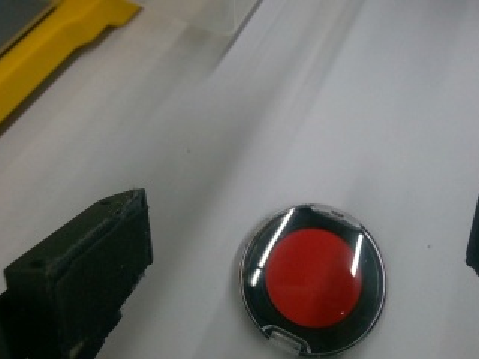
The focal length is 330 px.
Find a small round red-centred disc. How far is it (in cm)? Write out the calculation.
Pixel: (313, 284)
Opposite edges: (314, 229), (314, 326)
Size in the image = 326 − 229 = 97 px
Real size ≈ 4.0 cm
Depth = focal length × real size ÷ size in the image = 330 × 4.0 ÷ 97 = 13.6 cm
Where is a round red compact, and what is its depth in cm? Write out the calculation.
Pixel: (312, 265)
Opposite edges: (249, 313), (377, 248)
Size in the image = √((377 − 249)² + (313 − 248)²) = 144 px
Real size ≈ 6.2 cm
Depth = focal length × real size ÷ size in the image = 330 × 6.2 ÷ 144 = 14.2 cm
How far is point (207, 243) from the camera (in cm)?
15.2
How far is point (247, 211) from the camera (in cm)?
15.9
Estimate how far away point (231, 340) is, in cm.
13.5
